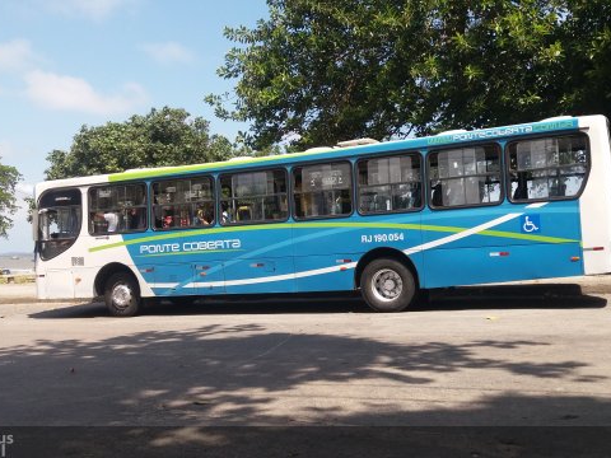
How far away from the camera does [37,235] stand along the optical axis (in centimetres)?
1339

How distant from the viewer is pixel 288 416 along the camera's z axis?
16.1 ft

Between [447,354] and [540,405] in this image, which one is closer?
[540,405]

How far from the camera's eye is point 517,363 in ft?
20.6

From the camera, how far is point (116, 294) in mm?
12790

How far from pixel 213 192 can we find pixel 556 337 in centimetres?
672

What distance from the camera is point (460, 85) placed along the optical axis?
584 inches

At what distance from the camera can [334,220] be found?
11.1m

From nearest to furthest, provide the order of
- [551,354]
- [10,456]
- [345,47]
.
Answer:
[10,456]
[551,354]
[345,47]

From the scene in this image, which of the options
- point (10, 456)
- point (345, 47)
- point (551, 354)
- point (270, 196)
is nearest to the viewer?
point (10, 456)

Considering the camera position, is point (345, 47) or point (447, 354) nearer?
point (447, 354)

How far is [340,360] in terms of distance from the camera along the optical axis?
6859mm

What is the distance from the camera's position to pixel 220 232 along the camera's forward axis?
11.9m

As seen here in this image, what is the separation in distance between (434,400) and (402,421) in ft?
1.96

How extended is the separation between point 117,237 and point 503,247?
714cm

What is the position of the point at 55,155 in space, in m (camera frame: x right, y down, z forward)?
(-14.25, -4.18, 38.27)

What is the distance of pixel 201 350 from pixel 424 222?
4273mm

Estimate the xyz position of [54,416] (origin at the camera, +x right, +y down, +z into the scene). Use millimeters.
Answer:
(-1970, 1473, 5263)

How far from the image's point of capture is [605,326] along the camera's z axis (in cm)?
806

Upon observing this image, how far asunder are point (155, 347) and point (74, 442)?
3.85 meters

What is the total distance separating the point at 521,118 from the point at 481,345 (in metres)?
8.54

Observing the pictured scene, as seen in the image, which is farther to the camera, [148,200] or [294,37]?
[294,37]

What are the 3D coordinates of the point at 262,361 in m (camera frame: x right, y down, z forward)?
(-0.45, 1.42, 7.07)
